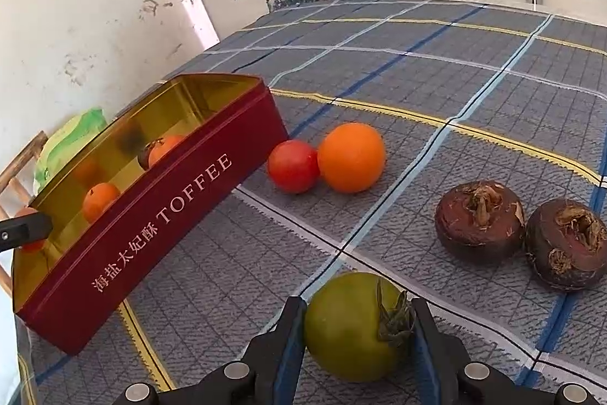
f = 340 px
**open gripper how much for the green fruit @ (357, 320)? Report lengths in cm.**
3.4cm.

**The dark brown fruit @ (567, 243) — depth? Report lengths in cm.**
11.2cm.

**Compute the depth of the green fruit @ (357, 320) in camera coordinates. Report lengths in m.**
0.100m.

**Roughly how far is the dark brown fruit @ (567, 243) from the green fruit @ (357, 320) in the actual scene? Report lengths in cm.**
8.5cm.

